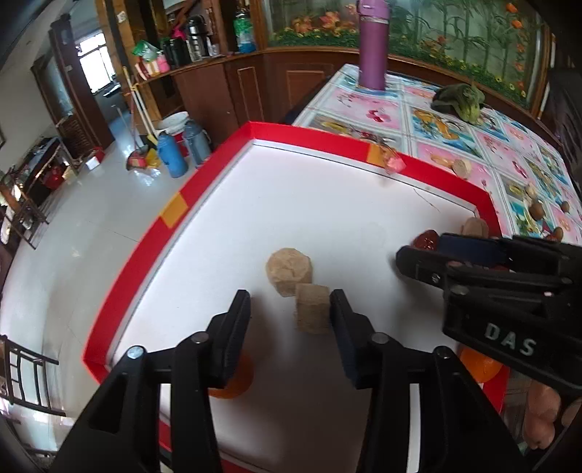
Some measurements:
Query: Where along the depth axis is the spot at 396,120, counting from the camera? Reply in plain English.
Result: It's roughly 0.282 m from the lens.
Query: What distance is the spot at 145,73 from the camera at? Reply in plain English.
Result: That's 1.061 m.
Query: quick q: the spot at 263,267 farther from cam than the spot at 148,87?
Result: no
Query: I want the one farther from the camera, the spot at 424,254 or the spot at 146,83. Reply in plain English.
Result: The spot at 146,83 is deeper.
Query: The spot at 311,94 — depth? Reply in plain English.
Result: Around 0.337 m.
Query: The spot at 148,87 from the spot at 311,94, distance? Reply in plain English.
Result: Looks like 1.714 m.
